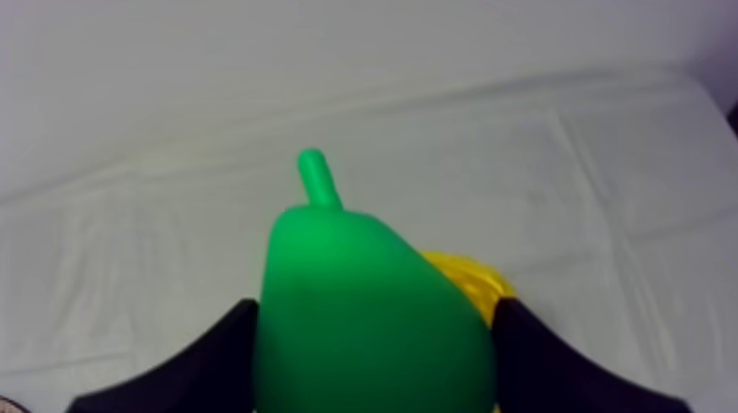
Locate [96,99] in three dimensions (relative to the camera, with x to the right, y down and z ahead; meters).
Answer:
(-0.271, -0.105, 0.408)

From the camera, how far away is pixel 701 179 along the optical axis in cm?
45.0

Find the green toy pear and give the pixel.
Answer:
(362, 272)

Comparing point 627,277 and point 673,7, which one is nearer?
point 627,277

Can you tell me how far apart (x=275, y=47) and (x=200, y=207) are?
0.561 feet

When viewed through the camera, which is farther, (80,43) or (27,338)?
(27,338)

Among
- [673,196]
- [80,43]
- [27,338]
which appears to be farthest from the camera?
[673,196]

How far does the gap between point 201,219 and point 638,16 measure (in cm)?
52.8

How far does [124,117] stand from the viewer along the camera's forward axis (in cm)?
43.9

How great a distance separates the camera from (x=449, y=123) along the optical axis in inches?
19.15

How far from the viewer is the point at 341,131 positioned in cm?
48.5

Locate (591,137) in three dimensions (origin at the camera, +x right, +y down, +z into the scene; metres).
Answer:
(0.242, -0.076, 0.475)

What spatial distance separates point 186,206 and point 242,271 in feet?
0.309

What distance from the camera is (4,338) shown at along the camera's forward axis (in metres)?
0.390

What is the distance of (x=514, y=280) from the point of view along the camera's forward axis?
1.342 feet

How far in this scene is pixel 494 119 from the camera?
48.8cm

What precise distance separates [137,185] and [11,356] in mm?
238

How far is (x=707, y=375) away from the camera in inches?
13.91
